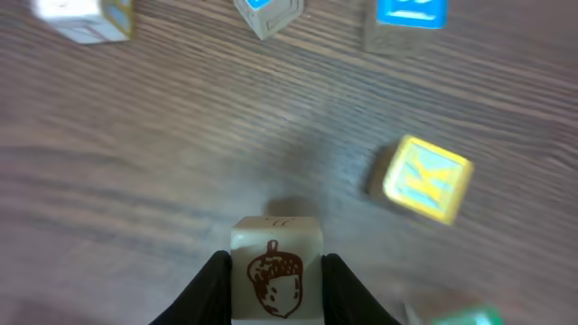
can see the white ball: N.
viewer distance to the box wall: Can't see any box wall.
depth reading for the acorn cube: 9.2 cm.
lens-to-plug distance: Not found.
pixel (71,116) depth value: 16.5 cm.
